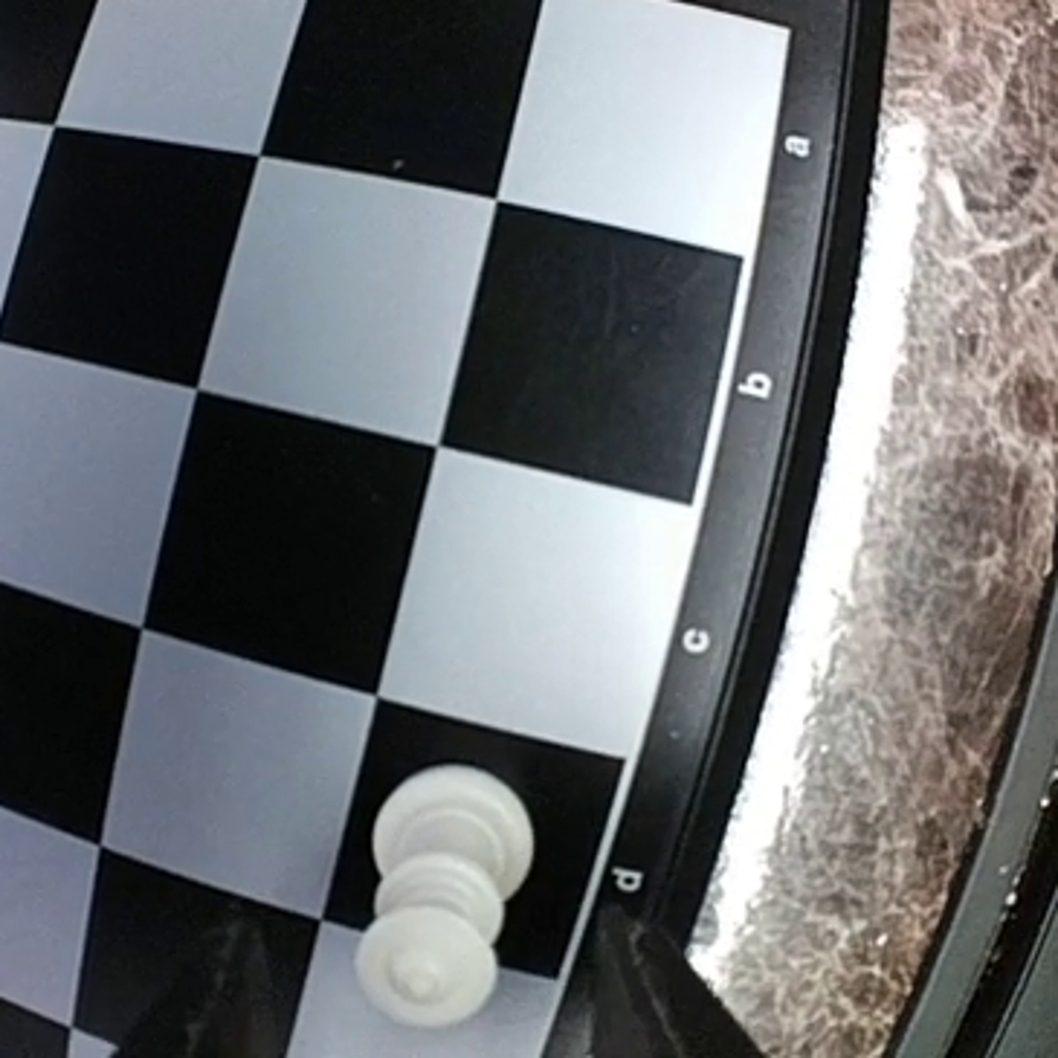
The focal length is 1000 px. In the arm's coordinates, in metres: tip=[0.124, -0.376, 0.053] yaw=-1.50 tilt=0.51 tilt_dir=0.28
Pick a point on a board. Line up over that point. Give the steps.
Board: at (146, 378)
Going straight down, the gripper lands at: (431, 969)
Error right in the picture: about -0.039 m
Error up in the picture: about 0.065 m
Picture right, in the arm's axes = (cos(yaw), sin(yaw)) = (cos(-1.50), sin(-1.50)) = (0.071, -0.997)
Picture up, in the arm's axes = (-sin(yaw), cos(yaw)) = (0.997, 0.071)
Move = error right * picture right + error up * picture up = -0.039 * (0.071, -0.997) + 0.065 * (0.997, 0.071) = (0.062, 0.043) m
Goal = tip + move = (0.124, -0.376) + (0.062, 0.043) = (0.186, -0.333) m
Distance to move = sqrt(0.062^2 + 0.043^2) = 0.075 m
Lined up before moving (within 0.02 m)? 0.075 >= 0.02, so no
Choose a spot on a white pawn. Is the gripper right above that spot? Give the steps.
White pawn: at (453, 836)
Going straight down, the gripper lands at: (431, 969)
Error right in the picture: about 0.001 m
Error up in the picture: about 0.011 m
Picture right, in the arm's axes = (cos(yaw), sin(yaw)) = (cos(-1.50), sin(-1.50)) = (0.071, -0.997)
Picture up, in the arm's axes = (-sin(yaw), cos(yaw)) = (0.997, 0.071)
Move = error right * picture right + error up * picture up = 0.001 * (0.071, -0.997) + 0.011 * (0.997, 0.071) = (0.011, 0.000) m
Goal = tip + move = (0.124, -0.376) + (0.011, 0.000) = (0.135, -0.376) m
Distance to move = sqrt(0.011^2 + 0.000^2) = 0.011 m
Lined up (within 0.02 m)? 0.011 < 0.02, so yes
